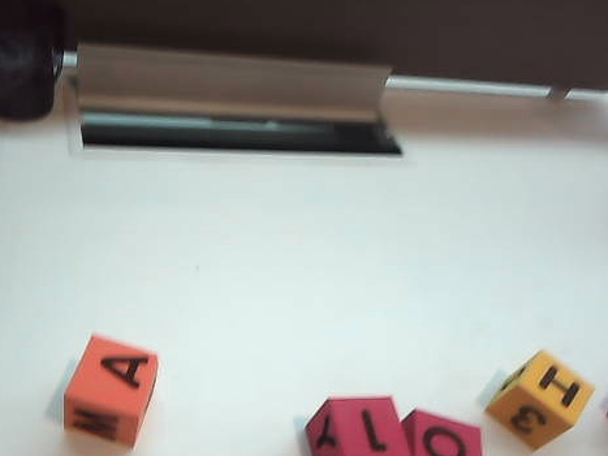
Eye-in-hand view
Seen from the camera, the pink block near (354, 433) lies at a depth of 40 centimeters.
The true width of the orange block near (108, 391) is 5 centimeters.
